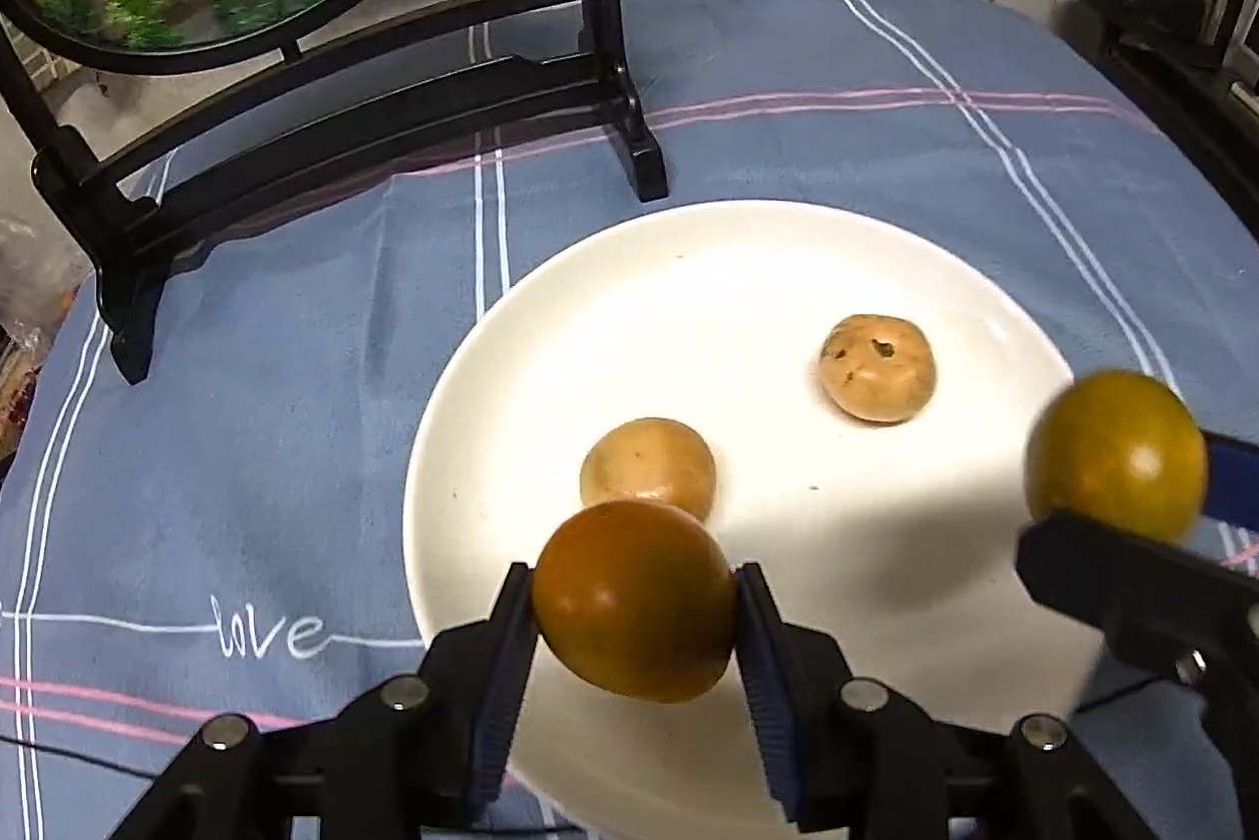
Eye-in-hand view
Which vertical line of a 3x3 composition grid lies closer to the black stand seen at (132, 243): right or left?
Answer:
left
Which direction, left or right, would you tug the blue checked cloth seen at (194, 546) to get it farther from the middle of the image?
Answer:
left
